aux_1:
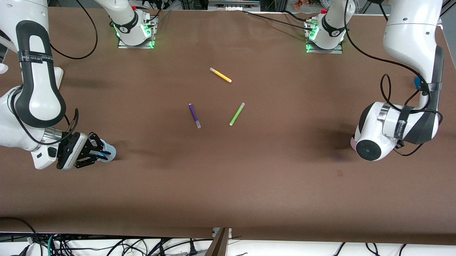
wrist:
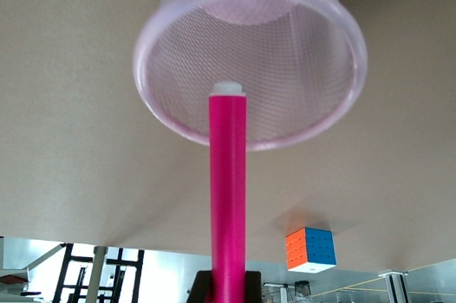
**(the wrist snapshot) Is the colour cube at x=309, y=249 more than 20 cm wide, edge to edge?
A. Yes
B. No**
B. No

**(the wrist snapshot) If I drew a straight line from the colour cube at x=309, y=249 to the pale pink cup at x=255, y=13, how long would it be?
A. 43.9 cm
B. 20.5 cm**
A. 43.9 cm

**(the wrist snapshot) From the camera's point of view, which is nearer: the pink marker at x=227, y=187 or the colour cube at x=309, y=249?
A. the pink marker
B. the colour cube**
A. the pink marker

